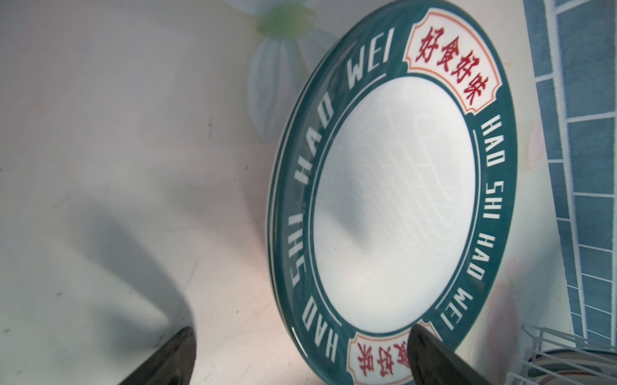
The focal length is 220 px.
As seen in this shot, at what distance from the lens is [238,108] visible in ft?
0.314

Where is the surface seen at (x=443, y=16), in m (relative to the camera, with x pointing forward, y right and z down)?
(0.103, 0.068, -0.087)

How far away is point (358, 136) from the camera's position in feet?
0.390

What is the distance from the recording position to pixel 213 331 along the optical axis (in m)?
0.103

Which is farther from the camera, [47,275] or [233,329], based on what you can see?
[233,329]

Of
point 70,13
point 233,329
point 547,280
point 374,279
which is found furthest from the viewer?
point 547,280

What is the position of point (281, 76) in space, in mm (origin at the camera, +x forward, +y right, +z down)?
(103, -9, -60)

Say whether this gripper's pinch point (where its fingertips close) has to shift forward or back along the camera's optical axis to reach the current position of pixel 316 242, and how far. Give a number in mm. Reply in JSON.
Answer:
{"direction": "forward", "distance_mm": 20}

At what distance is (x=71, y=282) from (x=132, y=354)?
1.40 inches

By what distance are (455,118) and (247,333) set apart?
17.7cm

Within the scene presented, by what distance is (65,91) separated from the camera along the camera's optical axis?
7.0 cm

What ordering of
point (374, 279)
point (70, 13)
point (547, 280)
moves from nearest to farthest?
point (70, 13)
point (374, 279)
point (547, 280)

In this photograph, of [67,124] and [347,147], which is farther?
[347,147]

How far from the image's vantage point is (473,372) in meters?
0.067

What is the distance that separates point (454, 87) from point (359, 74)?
79mm

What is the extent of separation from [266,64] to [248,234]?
2.94 inches

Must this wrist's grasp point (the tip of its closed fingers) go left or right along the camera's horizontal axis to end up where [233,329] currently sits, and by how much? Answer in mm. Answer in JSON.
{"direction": "left", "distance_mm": 33}

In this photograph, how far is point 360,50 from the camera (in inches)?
3.41

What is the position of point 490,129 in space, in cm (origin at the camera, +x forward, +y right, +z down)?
(14.8, 13.1, -5.2)

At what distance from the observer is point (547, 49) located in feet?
0.769

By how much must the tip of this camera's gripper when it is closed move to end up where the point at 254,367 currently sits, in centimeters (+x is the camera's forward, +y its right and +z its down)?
(2.2, -2.4, 2.8)

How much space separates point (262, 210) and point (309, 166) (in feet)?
0.114

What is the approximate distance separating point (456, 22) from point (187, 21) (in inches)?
4.97

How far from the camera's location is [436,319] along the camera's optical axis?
0.497 ft

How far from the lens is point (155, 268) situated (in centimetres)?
8.8

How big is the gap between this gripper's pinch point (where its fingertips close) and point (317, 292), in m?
0.020

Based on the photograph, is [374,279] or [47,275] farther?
[374,279]
